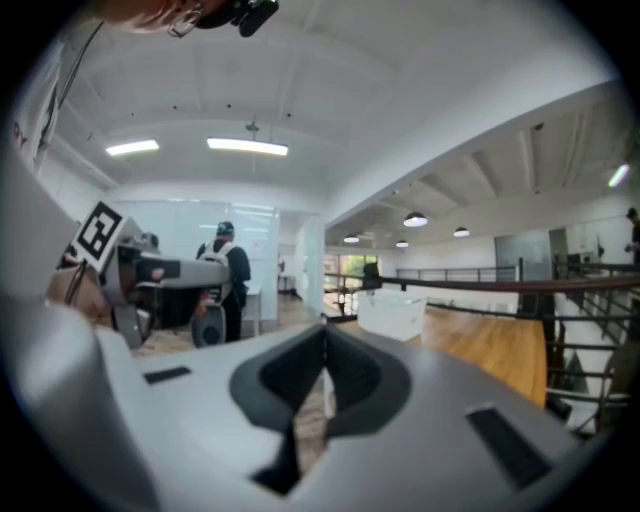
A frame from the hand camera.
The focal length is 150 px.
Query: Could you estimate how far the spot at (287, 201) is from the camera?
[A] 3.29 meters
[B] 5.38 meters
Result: A
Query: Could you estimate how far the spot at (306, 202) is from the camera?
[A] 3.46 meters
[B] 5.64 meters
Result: A
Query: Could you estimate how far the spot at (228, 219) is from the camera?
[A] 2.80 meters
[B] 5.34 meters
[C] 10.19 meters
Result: A
